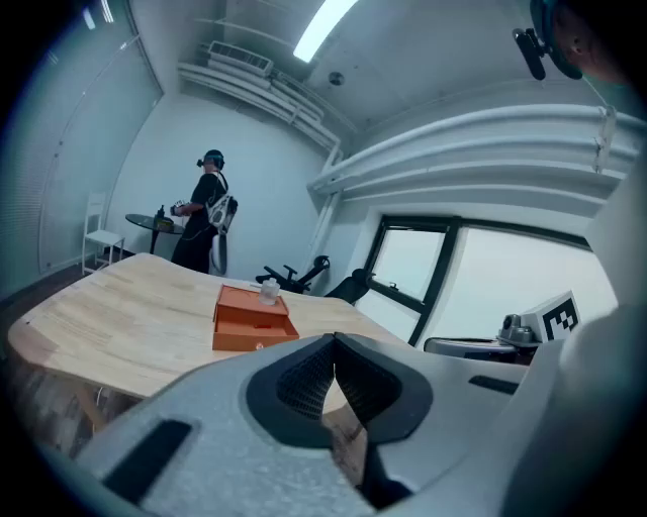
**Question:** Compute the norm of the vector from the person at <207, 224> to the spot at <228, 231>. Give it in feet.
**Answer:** 2.6

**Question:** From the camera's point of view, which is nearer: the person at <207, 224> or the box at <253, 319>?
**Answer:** box

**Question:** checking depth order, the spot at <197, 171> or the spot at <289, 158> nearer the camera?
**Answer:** spot at <197, 171>

